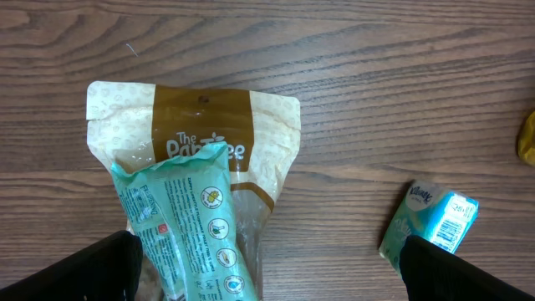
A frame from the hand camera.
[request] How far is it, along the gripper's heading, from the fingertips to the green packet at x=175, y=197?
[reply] 6.0 centimeters.
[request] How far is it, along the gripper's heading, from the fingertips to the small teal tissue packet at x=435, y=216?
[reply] 8.4 centimeters.
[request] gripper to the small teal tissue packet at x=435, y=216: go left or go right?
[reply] Right.
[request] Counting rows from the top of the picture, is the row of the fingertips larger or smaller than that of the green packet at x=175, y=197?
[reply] Larger.
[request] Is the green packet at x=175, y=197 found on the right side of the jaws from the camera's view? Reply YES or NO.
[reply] NO.
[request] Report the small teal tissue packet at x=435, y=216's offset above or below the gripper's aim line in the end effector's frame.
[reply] 5.6 centimeters down.
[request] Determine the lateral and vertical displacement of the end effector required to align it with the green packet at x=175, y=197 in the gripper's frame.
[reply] 5.4 centimeters left, 2.3 centimeters down.
